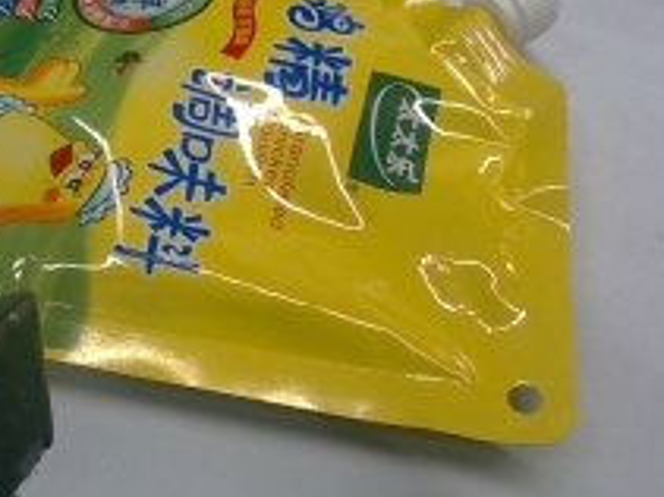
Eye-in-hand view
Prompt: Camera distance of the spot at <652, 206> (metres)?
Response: Looks like 0.188 metres.

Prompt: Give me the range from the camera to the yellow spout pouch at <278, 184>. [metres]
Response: Maybe 0.163 metres.

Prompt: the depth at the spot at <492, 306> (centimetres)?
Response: It's roughly 15.2 centimetres from the lens.

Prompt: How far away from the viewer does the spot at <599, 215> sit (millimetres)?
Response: Somewhere near 185 millimetres.

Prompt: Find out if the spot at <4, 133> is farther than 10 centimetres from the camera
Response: Yep.

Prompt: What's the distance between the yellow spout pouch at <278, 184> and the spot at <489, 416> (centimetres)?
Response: About 7.1 centimetres, straight-line.

